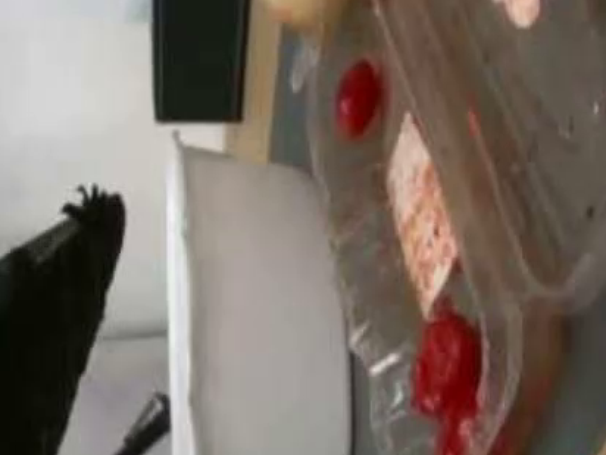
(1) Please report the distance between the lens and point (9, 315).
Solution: roughly 9.5 centimetres
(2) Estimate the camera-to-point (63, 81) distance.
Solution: roughly 89.4 centimetres
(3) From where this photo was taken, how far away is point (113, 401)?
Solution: roughly 120.3 centimetres
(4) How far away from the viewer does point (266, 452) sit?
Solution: roughly 39.2 centimetres
